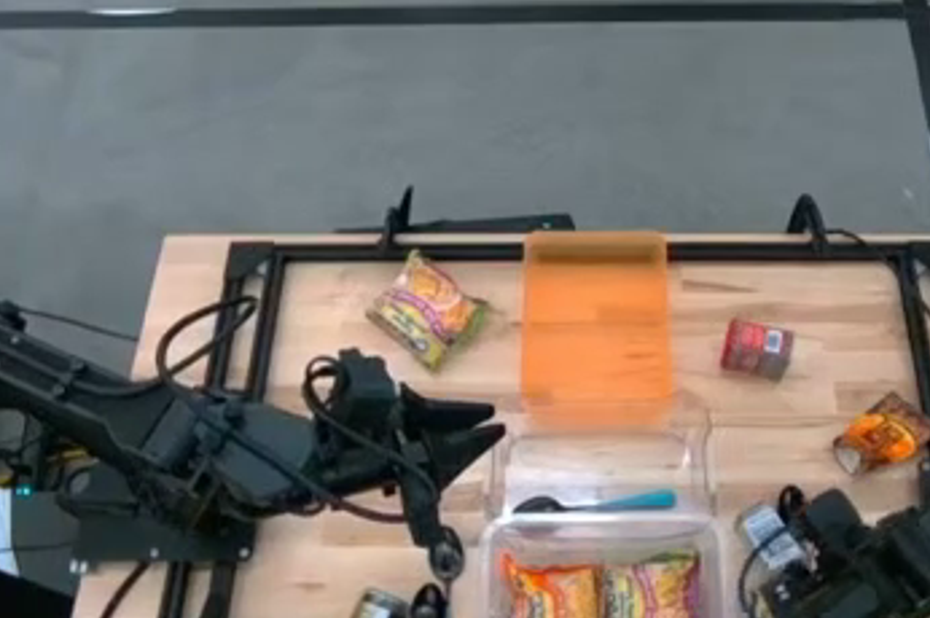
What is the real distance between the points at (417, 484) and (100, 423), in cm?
24.3
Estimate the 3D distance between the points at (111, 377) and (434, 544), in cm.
27.5
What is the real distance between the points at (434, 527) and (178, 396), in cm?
21.4
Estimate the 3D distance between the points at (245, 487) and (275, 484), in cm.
1.9
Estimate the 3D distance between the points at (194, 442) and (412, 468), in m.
0.160
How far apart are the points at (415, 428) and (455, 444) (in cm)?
5.5
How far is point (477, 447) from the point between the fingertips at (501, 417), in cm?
3.6
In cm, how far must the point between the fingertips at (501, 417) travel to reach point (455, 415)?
3.7
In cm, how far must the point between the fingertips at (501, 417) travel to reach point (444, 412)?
4.6
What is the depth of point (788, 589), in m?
0.854
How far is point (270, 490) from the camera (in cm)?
56.5
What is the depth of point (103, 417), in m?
0.629
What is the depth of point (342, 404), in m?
0.628
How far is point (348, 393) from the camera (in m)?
0.618
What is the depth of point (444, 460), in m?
0.673
